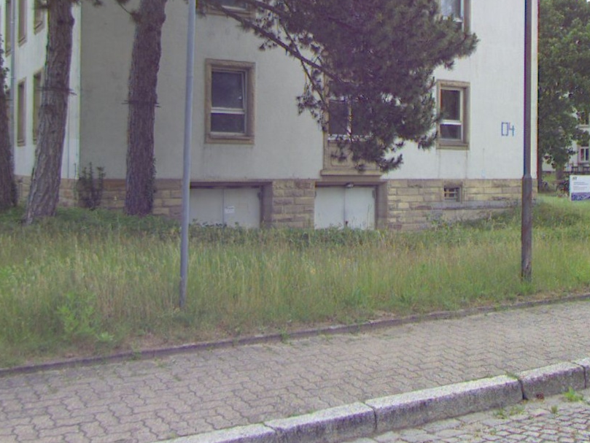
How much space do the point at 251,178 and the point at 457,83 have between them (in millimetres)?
8515

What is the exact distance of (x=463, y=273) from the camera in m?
8.06

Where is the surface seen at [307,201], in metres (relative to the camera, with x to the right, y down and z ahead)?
(0.38, -0.61, 21.70)

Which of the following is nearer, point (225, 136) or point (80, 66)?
point (80, 66)

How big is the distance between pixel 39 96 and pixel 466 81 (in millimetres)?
16039

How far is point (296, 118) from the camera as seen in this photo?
21295 mm

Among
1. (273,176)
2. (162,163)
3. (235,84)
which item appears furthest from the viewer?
(235,84)

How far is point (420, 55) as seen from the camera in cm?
1109

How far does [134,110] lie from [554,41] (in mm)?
28187

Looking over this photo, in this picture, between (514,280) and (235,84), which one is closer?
(514,280)

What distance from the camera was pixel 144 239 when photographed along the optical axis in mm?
9776

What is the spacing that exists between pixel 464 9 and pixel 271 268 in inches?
749

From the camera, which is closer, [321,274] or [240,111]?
[321,274]

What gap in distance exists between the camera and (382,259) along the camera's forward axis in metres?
8.17

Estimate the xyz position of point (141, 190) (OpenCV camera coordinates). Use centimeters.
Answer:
(-323, -64, 1523)

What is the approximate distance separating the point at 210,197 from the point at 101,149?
347 centimetres

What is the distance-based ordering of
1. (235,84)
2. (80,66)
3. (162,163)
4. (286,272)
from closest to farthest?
1. (286,272)
2. (80,66)
3. (162,163)
4. (235,84)

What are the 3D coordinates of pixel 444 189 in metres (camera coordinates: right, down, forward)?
(5.19, -1.08, 24.83)

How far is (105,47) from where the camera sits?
18.3 m

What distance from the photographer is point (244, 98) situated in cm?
2054

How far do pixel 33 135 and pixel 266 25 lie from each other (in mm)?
6828

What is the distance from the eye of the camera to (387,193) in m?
23.2

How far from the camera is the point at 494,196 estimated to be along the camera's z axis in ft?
84.3
